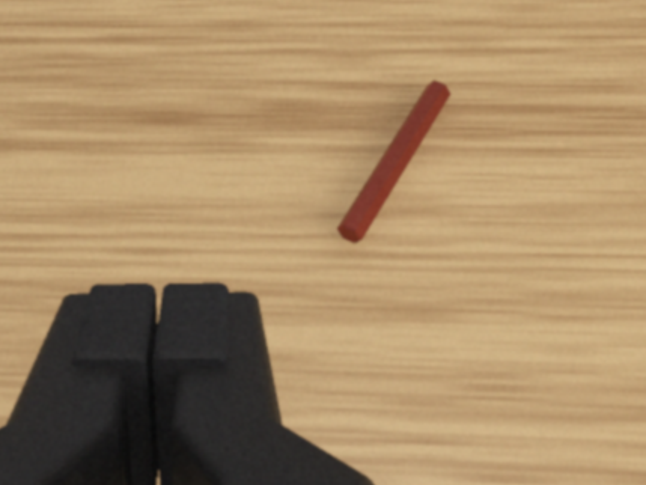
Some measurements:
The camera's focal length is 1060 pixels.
Point (291, 326) is at a depth of 0.19 meters.
The difference in camera distance, point (51, 169) minus point (475, 416), is 0.03 meters.
Measured from the camera, point (109, 149) is 0.22 meters away.
The estimated depth of point (15, 148) from the camera is 0.22 meters.
Measured from the camera, point (116, 121) is 0.22 meters away.
distance from point (167, 237) to point (109, 149) is roughly 0.03 meters
From where the picture was taken, point (167, 237) is about 0.21 meters away.
